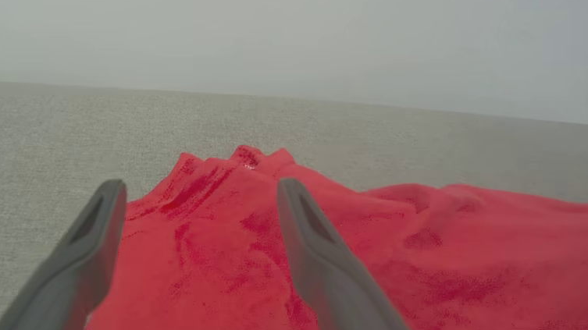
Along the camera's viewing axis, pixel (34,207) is 9.1 inches out.
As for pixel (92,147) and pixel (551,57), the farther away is pixel (551,57).
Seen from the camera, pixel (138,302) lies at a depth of 7.9 inches.
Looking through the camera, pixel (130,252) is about 8.8 inches away.
